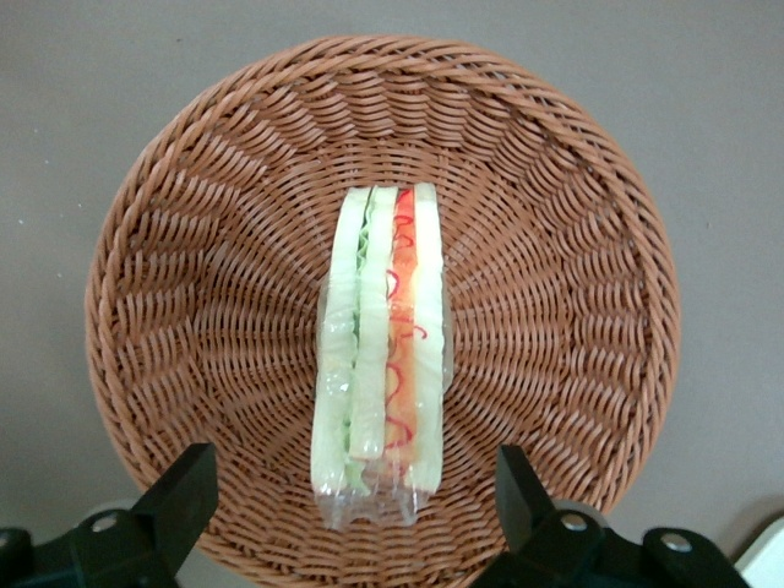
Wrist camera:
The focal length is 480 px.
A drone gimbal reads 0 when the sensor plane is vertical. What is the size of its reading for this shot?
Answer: 81°.
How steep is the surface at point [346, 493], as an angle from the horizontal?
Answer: 12°.
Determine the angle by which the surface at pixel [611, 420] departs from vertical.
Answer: 25°.
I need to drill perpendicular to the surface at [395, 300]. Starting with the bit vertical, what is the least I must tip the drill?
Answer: 41°.
